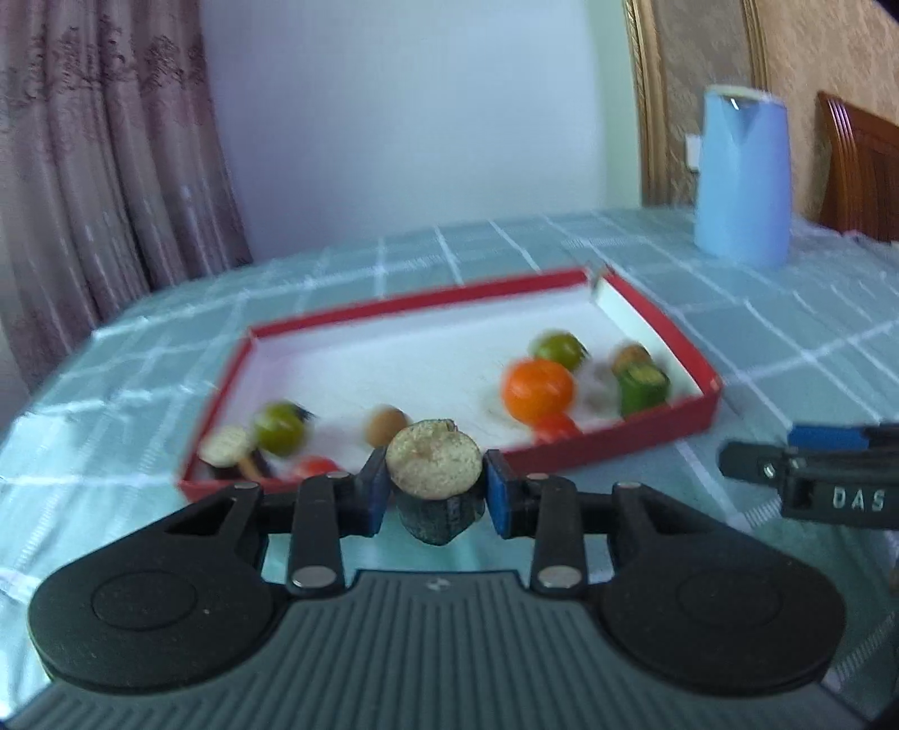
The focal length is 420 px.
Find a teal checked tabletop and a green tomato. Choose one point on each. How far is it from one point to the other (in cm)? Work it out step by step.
Teal checked tabletop: pixel (787, 337), depth ≈ 27.9 cm
Green tomato: pixel (558, 348), depth ≈ 26.3 cm
Offset across the image ≈ 23.6 cm
Depth offset = 27.9 - 26.3 = 1.6 cm
Distance = sqrt(offset across the image^2 + depth offset^2) = sqrt(23.6^2 + 1.6^2) = 23.7 cm
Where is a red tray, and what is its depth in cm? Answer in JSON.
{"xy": [618, 447], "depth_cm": 20.1}
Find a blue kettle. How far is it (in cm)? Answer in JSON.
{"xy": [742, 174], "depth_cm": 38.3}
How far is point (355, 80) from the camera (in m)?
0.963
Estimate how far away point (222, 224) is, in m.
1.196
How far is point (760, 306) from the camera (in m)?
0.330
